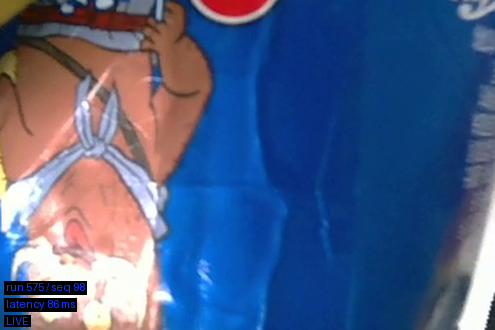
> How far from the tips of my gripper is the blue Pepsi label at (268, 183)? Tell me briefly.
Straight-line range from the fingertips to the blue Pepsi label at (268, 183): 5.4cm.
